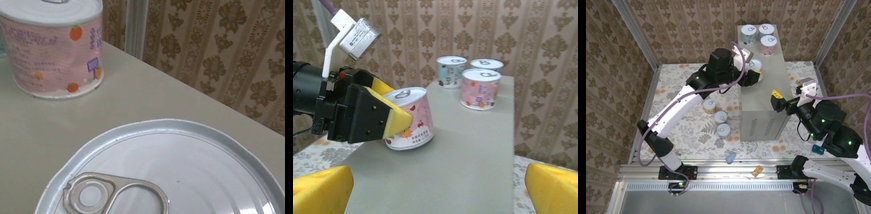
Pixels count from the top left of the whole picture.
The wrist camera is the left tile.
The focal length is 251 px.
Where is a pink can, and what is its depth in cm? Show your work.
Location: (50, 44)
Opposite edges: (3, 41), (102, 40)
Size in pixels = sqrt((102 - 3)^2 + (41 - 40)^2) = 99 px
True size: about 6.8 cm
Distance = focal length * true size / size in pixels = 251 * 6.8 / 99 = 17.2 cm
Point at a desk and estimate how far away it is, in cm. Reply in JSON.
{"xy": [165, 93], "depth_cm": 22.5}
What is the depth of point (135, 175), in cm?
8.0
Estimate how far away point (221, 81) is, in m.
0.66
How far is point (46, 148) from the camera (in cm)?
16.5
